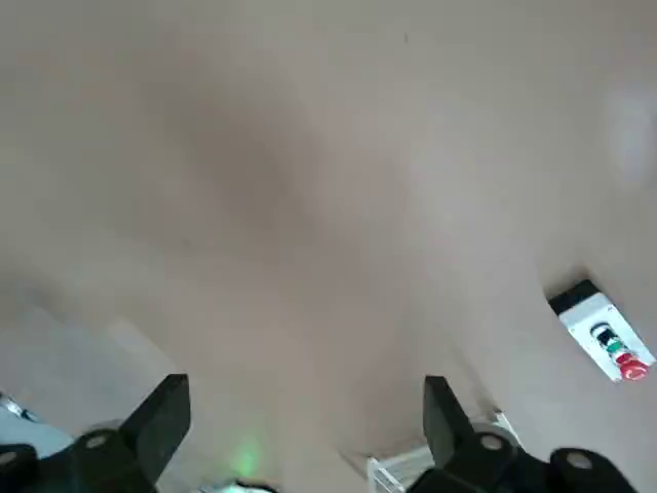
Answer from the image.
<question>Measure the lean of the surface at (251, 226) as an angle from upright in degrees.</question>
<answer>90</answer>
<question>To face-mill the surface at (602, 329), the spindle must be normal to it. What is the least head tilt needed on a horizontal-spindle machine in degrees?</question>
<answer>81</answer>
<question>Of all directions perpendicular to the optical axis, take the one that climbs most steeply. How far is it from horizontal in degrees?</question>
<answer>30</answer>
